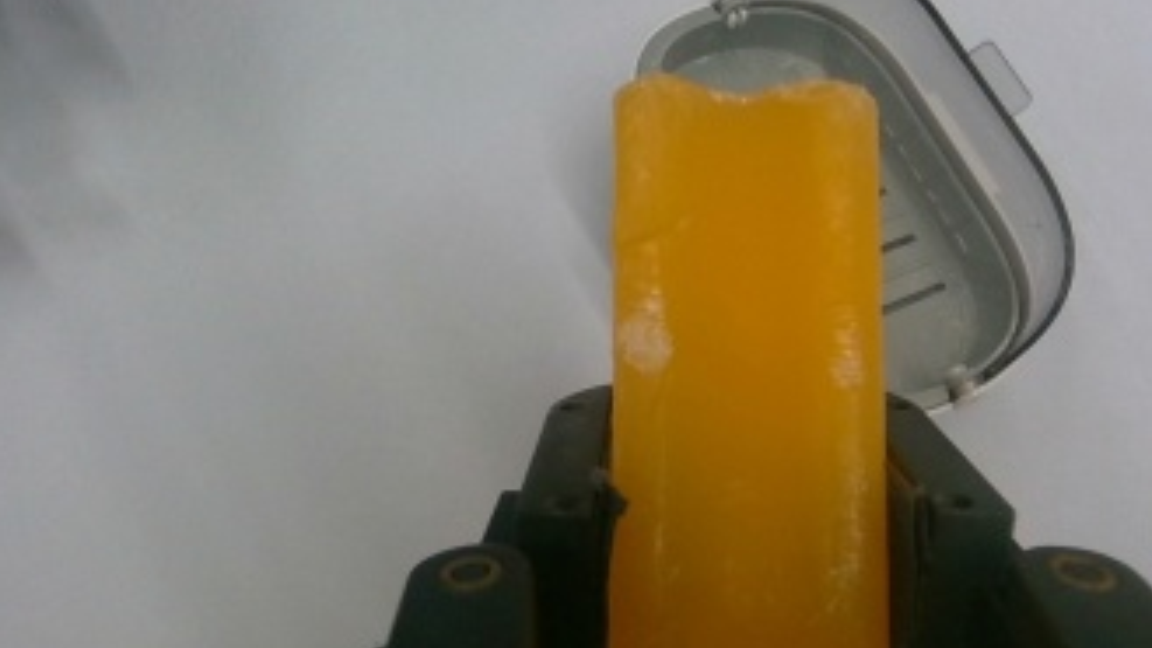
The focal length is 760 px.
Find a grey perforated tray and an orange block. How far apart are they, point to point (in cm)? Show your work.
Grey perforated tray: pixel (947, 250), depth: about 21.1 cm
Orange block: pixel (747, 443), depth: about 8.4 cm
Difference in the image plane: about 8.4 cm
Depth difference = 21.1 - 8.4 = 12.7 cm
Distance = sqrt(difference in the image plane^2 + depth difference^2) = sqrt(8.4^2 + 12.7^2) = 15.2 cm
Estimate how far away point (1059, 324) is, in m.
0.240
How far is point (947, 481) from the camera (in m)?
0.081
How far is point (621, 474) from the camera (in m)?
0.086
